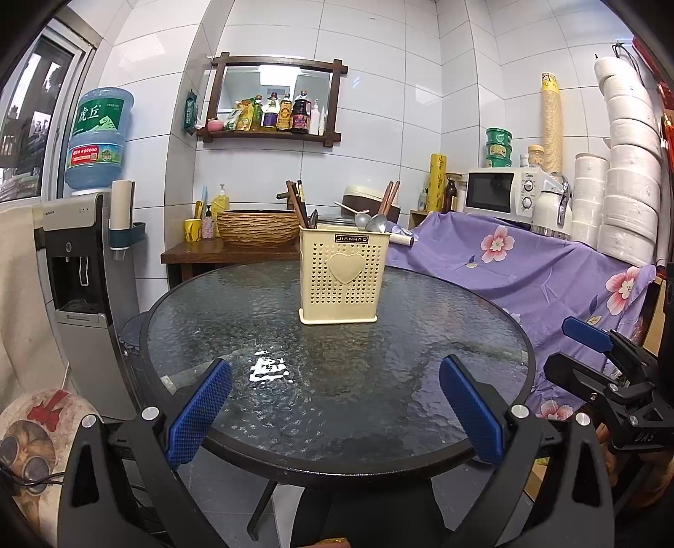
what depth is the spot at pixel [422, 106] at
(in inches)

52.1in

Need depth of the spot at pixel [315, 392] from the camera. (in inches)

10.5in

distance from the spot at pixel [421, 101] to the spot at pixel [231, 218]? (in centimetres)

139.7cm

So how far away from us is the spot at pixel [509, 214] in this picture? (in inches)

35.4in

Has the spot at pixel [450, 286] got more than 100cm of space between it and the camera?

no

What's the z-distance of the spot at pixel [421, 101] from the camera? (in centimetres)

131.1cm

